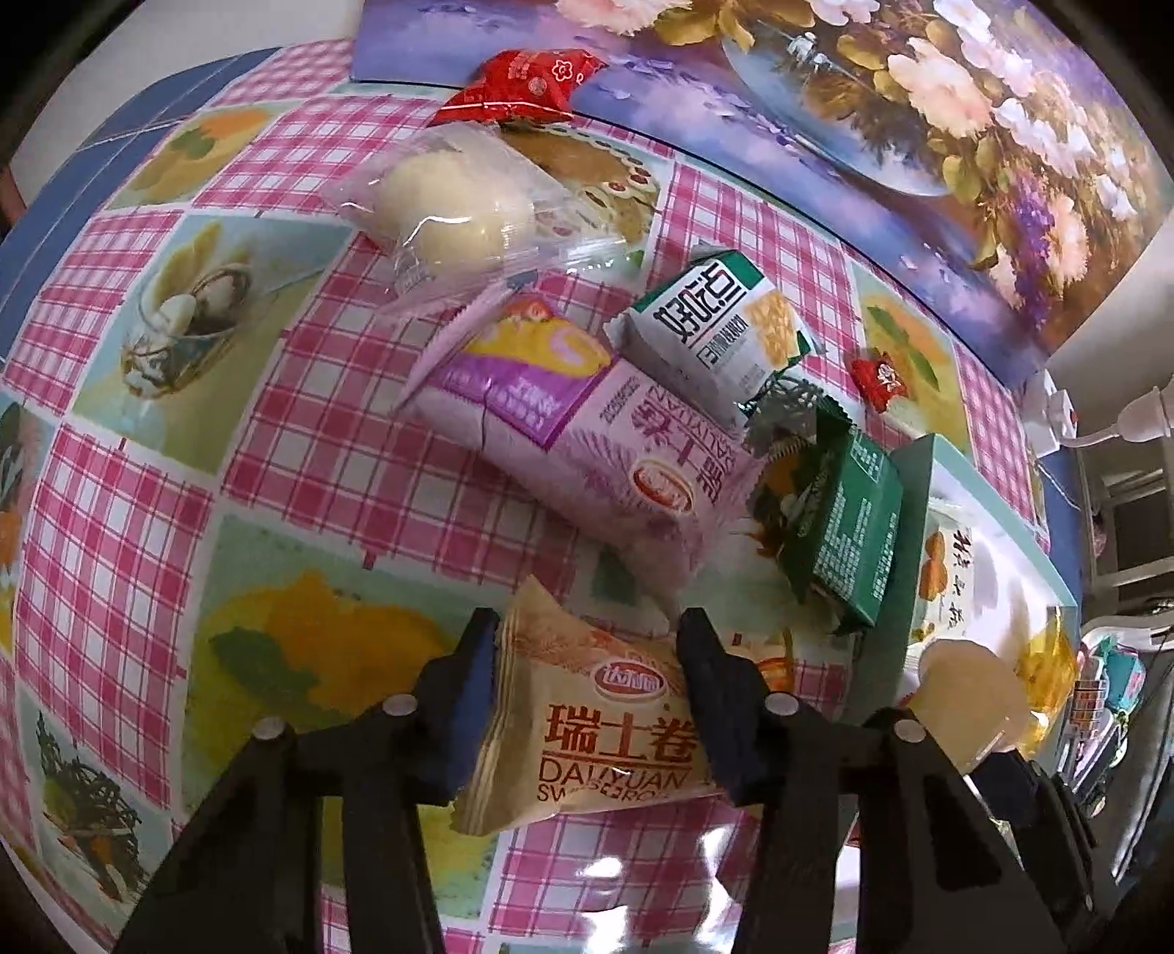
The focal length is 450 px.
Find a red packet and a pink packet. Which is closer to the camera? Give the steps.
Red packet: at (874, 376), depth ~ 18.5 cm
Pink packet: at (609, 448), depth ~ 10.9 cm
Compare the depths: 10.9 < 18.5
Closer to the camera: pink packet
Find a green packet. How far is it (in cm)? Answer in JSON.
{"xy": [837, 548], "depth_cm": 13.5}
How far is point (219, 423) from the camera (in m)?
0.118
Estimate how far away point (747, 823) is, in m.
0.131
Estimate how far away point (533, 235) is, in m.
0.131
